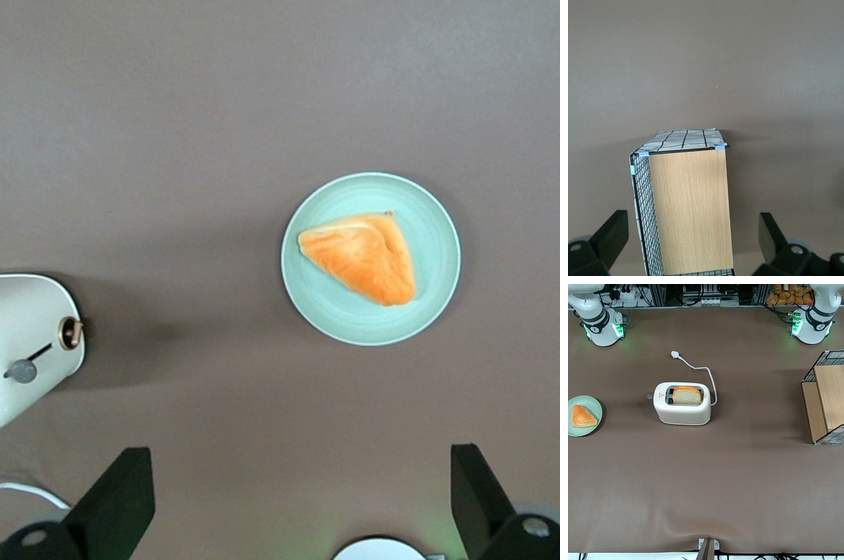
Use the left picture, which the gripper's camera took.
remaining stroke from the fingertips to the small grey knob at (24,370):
317 millimeters.
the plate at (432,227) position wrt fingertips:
112 millimeters right / 44 millimeters up / 425 millimeters forward.
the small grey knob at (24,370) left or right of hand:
Left.
